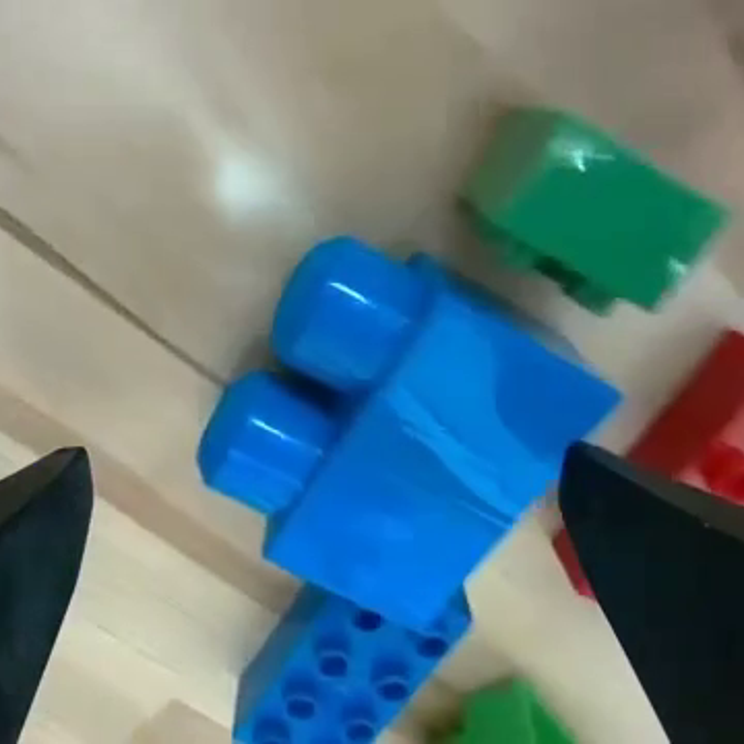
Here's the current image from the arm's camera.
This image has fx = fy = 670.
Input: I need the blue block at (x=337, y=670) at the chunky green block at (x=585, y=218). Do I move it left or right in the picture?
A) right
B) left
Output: A) right
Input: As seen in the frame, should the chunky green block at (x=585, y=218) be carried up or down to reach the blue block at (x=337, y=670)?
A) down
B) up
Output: A) down
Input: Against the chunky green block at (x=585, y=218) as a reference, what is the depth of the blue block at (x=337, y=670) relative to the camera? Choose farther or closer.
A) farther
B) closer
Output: A) farther
